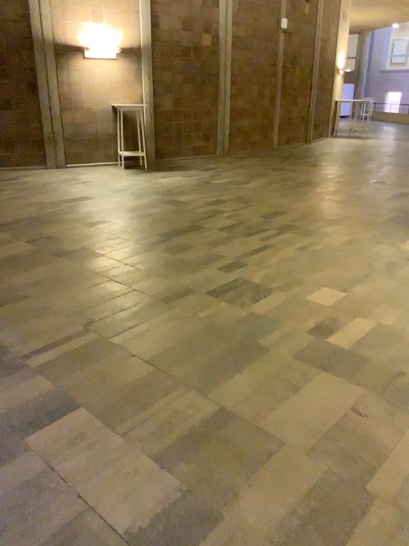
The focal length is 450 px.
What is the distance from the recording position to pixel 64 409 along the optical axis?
2156 millimetres

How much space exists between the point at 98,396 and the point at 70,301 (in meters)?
1.19

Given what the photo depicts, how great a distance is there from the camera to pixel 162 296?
11.0 ft

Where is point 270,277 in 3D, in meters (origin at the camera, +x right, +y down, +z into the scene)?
(0.54, 0.08, 3.69)

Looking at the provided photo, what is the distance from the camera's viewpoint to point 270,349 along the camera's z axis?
105 inches

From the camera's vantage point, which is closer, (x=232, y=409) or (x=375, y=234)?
(x=232, y=409)

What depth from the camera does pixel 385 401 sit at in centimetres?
221

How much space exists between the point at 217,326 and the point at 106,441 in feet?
3.82

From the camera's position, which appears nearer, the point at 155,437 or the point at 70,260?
the point at 155,437

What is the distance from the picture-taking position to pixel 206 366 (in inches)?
98.8

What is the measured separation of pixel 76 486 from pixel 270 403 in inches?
37.6

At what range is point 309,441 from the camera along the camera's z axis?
196cm

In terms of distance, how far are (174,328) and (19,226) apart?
112 inches

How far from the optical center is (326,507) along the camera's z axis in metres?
1.65

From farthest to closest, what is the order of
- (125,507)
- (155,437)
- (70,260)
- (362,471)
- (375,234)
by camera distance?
(375,234)
(70,260)
(155,437)
(362,471)
(125,507)

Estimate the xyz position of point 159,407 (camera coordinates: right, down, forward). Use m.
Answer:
(-0.21, 0.67, 2.18)

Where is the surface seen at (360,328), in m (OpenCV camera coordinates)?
(1.00, 0.39, 2.90)

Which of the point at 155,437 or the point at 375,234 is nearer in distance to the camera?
the point at 155,437

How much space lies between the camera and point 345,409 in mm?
2156

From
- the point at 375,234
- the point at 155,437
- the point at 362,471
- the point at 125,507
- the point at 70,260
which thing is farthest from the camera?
the point at 375,234

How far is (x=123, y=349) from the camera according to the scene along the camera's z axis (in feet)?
8.76

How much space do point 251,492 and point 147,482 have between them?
1.32ft

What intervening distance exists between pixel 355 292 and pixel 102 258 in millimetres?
2192
